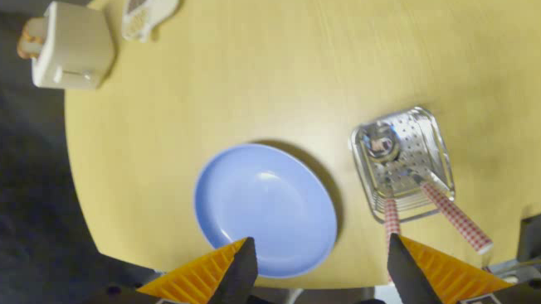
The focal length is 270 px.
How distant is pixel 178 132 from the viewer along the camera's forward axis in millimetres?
423

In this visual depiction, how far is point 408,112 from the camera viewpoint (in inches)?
10.72

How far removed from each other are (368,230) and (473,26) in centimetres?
33.8

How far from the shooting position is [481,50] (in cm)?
23.8

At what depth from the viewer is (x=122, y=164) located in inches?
19.52

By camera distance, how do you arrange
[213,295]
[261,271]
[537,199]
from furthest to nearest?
[261,271] > [537,199] > [213,295]

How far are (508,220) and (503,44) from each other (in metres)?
0.269

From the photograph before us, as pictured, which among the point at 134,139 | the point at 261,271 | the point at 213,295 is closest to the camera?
the point at 213,295

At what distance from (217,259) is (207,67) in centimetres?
34.5

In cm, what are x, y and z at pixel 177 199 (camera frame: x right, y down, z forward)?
(-15.9, 9.1, 43.7)

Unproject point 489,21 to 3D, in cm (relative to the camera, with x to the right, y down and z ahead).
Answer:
(27.2, -19.7, 22.4)

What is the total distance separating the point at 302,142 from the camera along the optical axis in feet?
1.123

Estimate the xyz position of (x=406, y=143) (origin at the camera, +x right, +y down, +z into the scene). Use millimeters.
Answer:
(151, -10, 278)

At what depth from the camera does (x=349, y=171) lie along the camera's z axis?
1.055 ft

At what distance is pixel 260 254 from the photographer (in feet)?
1.239

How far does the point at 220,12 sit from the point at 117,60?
27.6 centimetres

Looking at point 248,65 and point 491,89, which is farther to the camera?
point 248,65

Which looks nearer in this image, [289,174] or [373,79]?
[373,79]

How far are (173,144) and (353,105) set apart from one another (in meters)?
0.290

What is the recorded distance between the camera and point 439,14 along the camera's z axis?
0.830 feet

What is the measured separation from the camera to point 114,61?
0.492 m

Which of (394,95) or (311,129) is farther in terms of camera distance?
(311,129)

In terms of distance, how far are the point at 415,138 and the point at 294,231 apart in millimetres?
207
